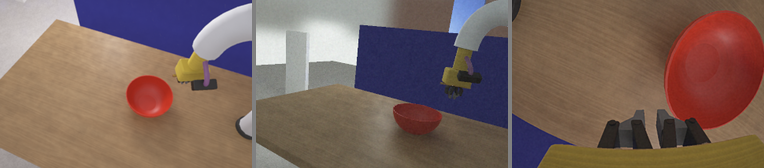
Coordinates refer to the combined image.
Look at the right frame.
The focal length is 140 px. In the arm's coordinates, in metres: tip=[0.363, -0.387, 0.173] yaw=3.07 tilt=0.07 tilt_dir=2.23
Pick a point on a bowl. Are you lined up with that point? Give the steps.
Bowl: at (714, 69)
Spot straight below the gripper: (638, 64)
Gap right in the image ≈ 0.144 m
Gap up in the image ≈ -0.008 m
Image right, in the arm's axes = (cos(yaw), sin(yaw)) = (cos(3.07), sin(3.07)) = (-0.997, 0.072)
Image up, in the arm's axes = (-sin(yaw), cos(yaw)) = (-0.072, -0.997)
Move = gap right × image right + gap up × image up = 0.144 × (-0.997, 0.072) + (-0.008) × (-0.072, -0.997) = (-0.143, 0.018) m
New position = tip + move = (0.363, -0.387) + (-0.143, 0.018) = (0.220, -0.369) m
Length of the move = √((-0.143)² + 0.018²) = 0.144 m
Lined up (within 0.02 m)? 0.144 ≥ 0.02, so no
